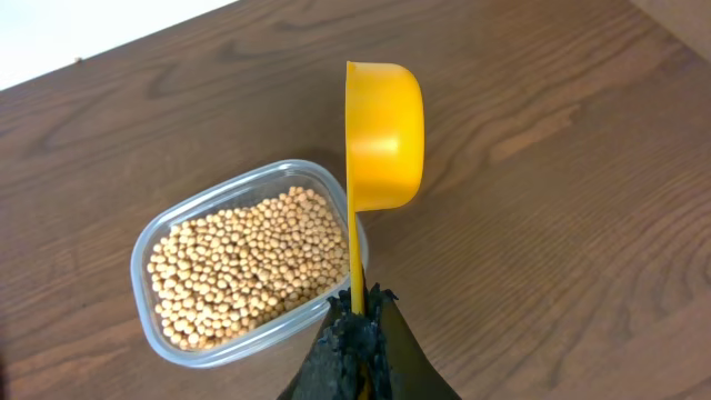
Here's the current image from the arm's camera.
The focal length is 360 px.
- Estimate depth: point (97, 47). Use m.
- Estimated at 0.432 m.
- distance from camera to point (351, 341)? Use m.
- 0.075 m.
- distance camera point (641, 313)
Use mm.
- Approximately 293 mm.
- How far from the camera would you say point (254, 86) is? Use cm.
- 40.7 cm or so.
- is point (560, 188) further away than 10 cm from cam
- Yes.
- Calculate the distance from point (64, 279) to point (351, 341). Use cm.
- Roughly 36.3 cm.
